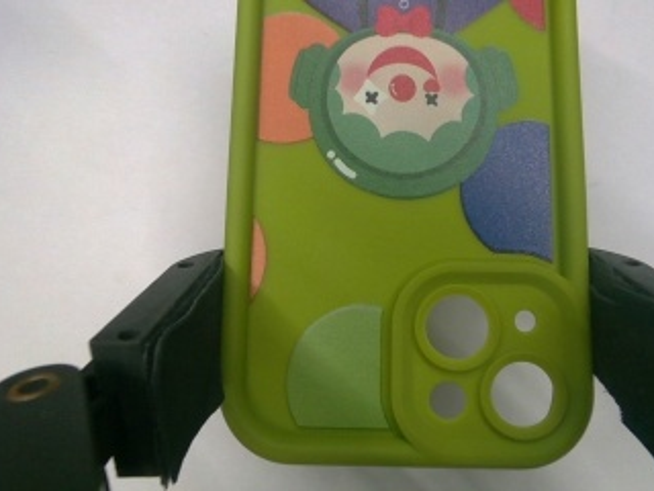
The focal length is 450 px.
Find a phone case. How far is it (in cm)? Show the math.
Location: (405, 348)
Opposite edges: (227, 233), (585, 233)
Span in pixels = 585 - 227 = 358 px
True span ~ 7.1 cm
Depth = focal length * true span / span in pixels = 450 * 7.1 / 358 = 8.9 cm
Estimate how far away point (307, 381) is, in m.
0.088
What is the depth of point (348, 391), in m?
0.087
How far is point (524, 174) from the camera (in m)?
0.089
